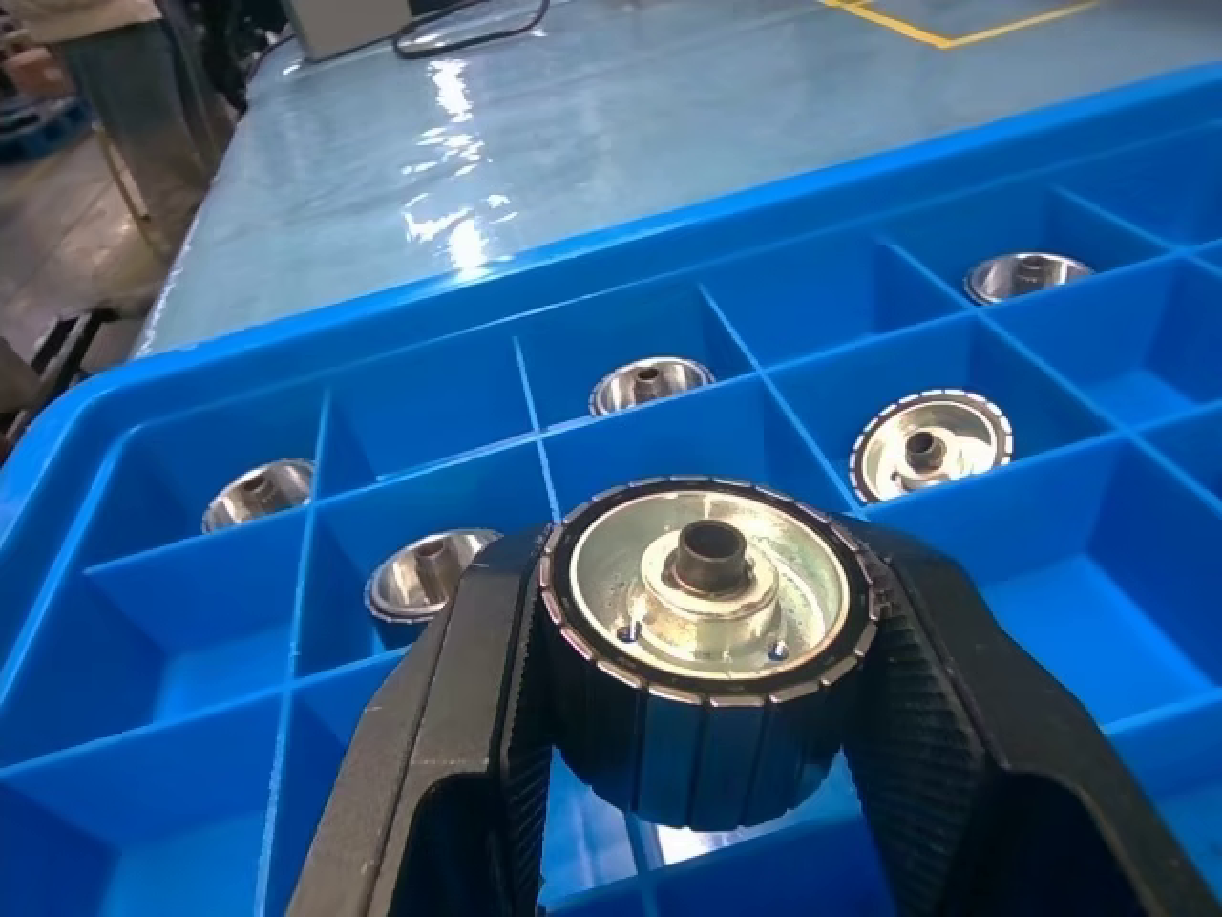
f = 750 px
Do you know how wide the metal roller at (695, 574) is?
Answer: ~3.0 cm
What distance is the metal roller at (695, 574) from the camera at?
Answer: ~7.5 cm
